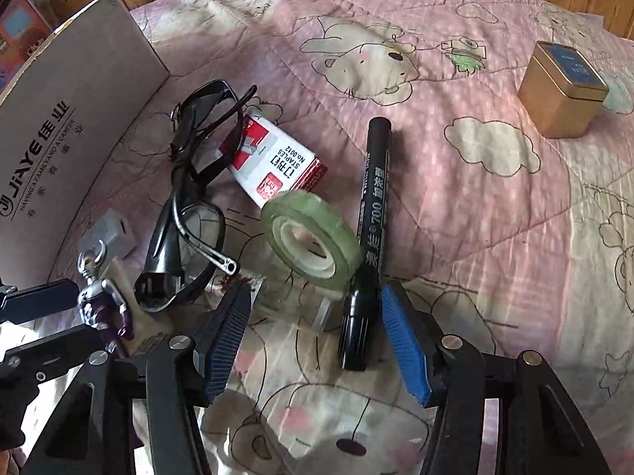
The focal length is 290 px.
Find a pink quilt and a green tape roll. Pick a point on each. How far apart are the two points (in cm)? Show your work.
Pink quilt: pixel (528, 241), depth ≈ 12.2 cm
Green tape roll: pixel (295, 209), depth ≈ 10.8 cm
Difference across the image ≈ 12.0 cm
Depth difference = 12.2 - 10.8 = 1.4 cm
Distance = √(difference across the image² + depth difference²) = √(12.0² + 1.4²) = 12.1 cm
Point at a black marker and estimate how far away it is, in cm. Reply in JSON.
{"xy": [363, 298], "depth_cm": 11.6}
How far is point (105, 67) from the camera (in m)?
0.180
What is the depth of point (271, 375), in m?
0.120
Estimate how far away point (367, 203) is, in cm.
13.8
